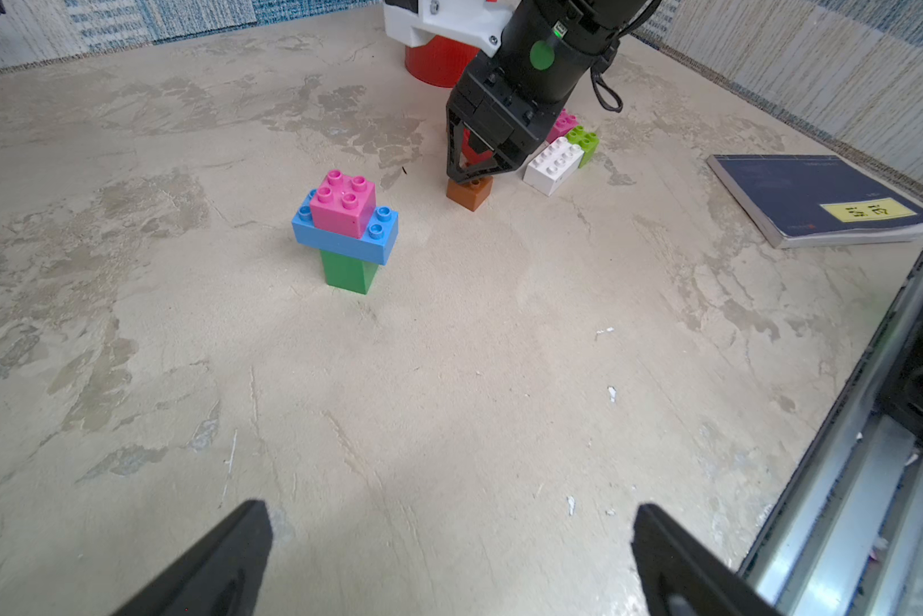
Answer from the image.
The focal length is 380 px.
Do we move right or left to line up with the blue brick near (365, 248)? left
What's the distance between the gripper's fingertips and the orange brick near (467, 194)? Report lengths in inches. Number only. 11.1
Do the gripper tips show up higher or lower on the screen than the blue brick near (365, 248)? lower
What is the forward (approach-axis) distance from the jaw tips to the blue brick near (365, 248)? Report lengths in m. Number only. 0.171
